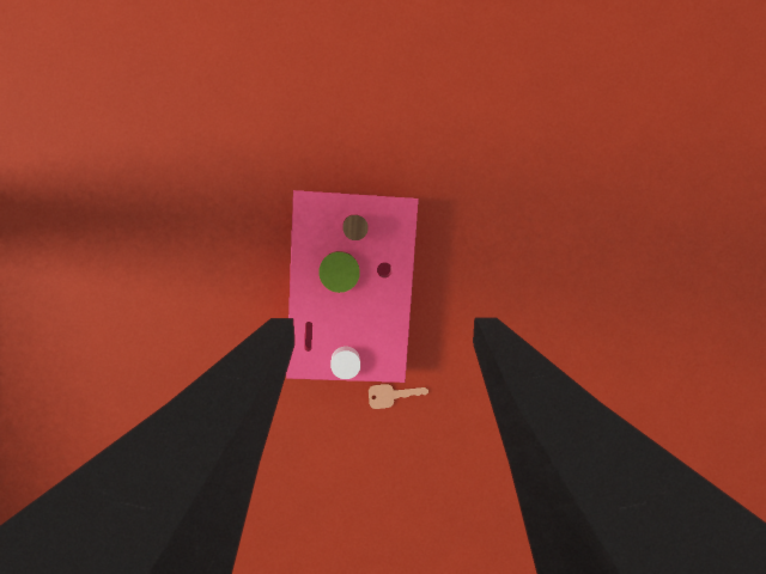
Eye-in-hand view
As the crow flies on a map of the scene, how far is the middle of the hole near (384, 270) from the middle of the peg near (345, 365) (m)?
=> 0.074
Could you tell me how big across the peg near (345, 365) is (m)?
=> 0.022
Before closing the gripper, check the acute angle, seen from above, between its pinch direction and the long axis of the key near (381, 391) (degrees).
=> 4
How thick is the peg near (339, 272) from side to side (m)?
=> 0.029
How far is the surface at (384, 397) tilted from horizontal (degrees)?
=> 0
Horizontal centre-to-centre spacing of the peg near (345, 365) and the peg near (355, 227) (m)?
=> 0.101
